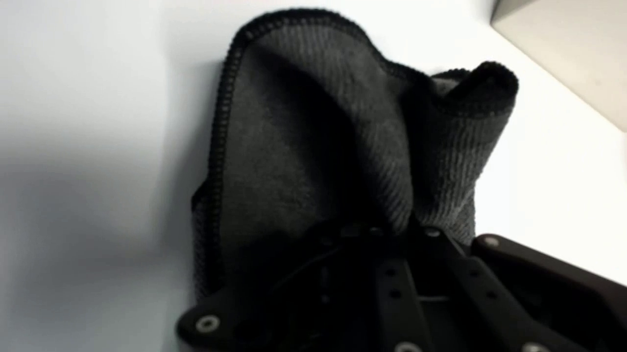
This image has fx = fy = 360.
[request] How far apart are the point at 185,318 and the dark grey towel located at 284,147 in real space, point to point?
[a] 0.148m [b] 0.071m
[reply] b
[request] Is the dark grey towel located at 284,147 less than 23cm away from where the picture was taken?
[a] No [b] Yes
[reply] b
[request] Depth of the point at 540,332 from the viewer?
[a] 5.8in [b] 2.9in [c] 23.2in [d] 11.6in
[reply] b
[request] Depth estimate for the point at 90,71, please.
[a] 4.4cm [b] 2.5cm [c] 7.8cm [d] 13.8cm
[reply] d
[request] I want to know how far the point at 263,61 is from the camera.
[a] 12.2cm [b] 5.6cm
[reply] a
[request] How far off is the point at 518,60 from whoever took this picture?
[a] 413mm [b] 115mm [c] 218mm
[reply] c
